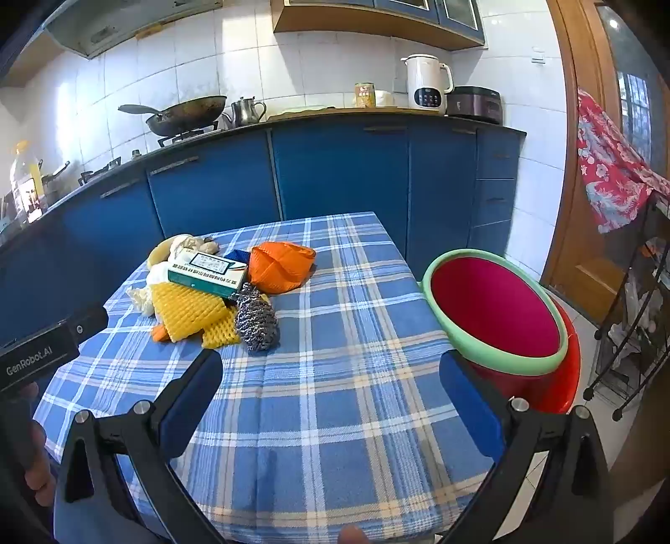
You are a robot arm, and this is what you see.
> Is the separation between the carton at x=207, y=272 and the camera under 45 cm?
Yes
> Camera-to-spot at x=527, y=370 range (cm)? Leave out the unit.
20.1
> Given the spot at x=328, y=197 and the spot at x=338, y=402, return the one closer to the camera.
spot at x=338, y=402
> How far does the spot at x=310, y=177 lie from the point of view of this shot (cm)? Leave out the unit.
74.2
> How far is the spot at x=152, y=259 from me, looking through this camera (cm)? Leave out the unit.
42.8
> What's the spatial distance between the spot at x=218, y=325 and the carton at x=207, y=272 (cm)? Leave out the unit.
6.3
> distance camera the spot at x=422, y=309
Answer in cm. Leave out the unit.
28.0
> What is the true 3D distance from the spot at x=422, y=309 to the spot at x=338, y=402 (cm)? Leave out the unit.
14.5
